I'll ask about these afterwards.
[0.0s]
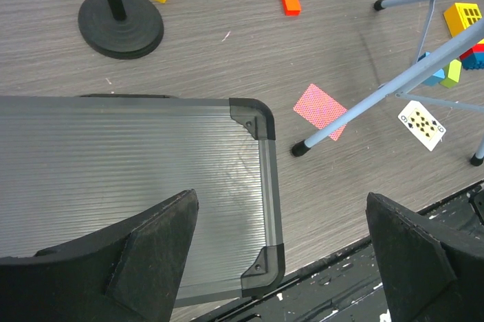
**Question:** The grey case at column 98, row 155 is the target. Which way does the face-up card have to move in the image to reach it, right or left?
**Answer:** Left

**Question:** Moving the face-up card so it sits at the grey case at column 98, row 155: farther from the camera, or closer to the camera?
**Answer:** Closer

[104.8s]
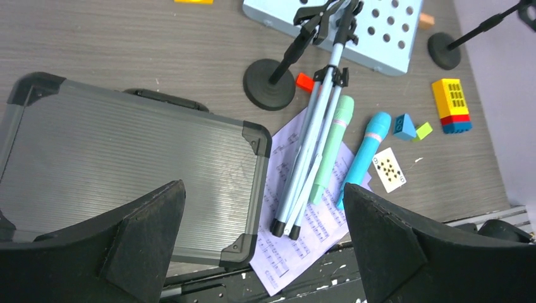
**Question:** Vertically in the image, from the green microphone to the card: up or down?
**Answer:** Down

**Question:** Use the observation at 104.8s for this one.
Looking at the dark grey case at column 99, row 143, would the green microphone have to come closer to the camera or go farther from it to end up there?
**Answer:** Closer

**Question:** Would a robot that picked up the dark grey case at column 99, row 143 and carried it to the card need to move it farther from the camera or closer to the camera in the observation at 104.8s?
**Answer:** Farther

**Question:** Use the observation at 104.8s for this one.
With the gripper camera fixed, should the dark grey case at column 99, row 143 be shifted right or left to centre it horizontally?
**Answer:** Right

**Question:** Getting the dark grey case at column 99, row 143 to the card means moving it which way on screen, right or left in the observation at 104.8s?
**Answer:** Right

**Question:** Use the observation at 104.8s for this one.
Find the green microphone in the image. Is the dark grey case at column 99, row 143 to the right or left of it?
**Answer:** Left

